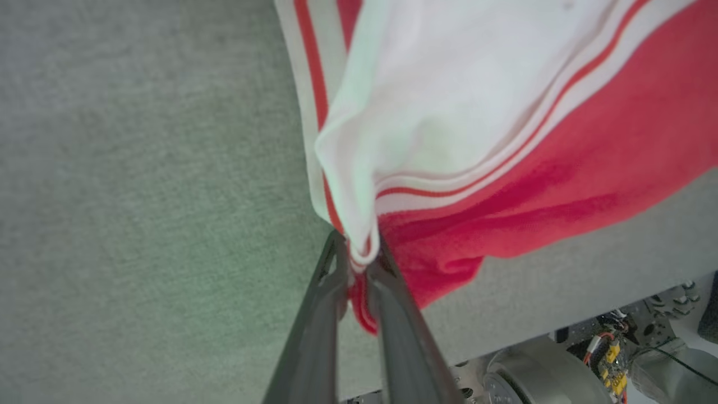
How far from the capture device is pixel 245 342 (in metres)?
0.131

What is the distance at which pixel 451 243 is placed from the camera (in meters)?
0.115

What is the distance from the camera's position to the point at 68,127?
92mm

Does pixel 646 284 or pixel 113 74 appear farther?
pixel 646 284

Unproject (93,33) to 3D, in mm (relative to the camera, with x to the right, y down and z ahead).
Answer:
(-86, -53, 86)

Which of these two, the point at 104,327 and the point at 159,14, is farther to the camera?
the point at 104,327

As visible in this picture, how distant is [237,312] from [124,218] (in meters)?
0.061

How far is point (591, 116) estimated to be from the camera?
0.329 feet

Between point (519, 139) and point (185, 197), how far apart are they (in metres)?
0.128

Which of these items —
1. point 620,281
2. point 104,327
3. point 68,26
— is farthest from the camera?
point 620,281

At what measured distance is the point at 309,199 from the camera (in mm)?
109

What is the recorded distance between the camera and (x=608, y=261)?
147 mm

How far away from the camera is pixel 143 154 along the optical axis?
0.097 meters

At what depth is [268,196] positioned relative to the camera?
0.350 ft

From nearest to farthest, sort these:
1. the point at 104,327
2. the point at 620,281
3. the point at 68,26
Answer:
1. the point at 68,26
2. the point at 104,327
3. the point at 620,281

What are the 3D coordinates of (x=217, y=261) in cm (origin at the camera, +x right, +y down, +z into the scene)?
(-5.7, 2.9, 11.4)

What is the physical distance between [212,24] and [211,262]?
0.292 feet

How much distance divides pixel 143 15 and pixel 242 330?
131mm

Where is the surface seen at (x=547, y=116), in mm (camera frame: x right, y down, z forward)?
(71, -28, 99)

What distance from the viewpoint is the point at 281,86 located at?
0.096 meters

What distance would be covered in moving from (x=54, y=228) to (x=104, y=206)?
0.024 m

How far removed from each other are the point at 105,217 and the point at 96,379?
9.4cm

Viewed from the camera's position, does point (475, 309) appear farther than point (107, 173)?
Yes
